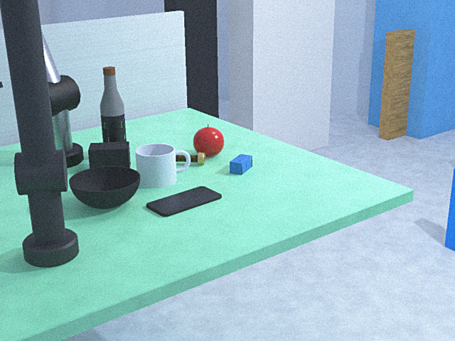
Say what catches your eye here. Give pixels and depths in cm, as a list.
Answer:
- mug (158,165): 144.4 cm
- bottle (111,109): 159.5 cm

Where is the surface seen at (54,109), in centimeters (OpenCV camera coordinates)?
(-41.0, -14.6, 152.7)

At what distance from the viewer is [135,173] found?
140.7 centimetres

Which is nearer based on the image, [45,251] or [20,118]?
[20,118]

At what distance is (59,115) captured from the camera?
5.122 ft

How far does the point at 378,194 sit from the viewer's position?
1413 mm

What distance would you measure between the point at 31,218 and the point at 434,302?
1571 millimetres

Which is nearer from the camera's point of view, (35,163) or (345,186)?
(35,163)

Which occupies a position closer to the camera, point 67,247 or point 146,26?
point 67,247

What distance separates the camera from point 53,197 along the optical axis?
110.9cm

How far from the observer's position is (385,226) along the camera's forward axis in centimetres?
278.8

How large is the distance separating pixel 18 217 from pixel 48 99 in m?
0.37

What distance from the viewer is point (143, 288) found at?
41.66 inches

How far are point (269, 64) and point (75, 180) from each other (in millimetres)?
2118

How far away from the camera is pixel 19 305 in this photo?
101.7cm

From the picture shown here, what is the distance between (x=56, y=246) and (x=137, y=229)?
184mm

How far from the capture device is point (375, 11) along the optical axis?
413.4cm

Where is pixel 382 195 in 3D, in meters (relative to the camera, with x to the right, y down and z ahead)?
(0.337, 0.055, 1.406)
